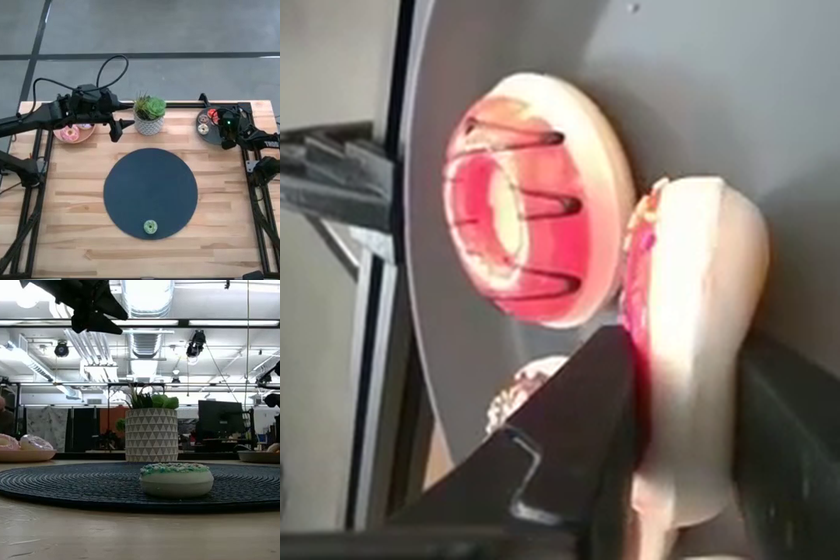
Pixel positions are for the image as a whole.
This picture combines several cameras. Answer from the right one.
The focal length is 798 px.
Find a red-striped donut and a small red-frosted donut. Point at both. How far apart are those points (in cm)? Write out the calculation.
Red-striped donut: pixel (532, 199), depth ≈ 14.5 cm
Small red-frosted donut: pixel (692, 340), depth ≈ 9.4 cm
Offset in the image plane ≈ 3.1 cm
Depth offset = 14.5 − 9.4 = 5.1 cm
Straight-line distance = √(offset in the image plane² + depth offset²) = √(3.1² + 5.1²) = 6.0 cm
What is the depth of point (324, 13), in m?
2.256
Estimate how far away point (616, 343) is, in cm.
9.8
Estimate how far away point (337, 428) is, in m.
2.831
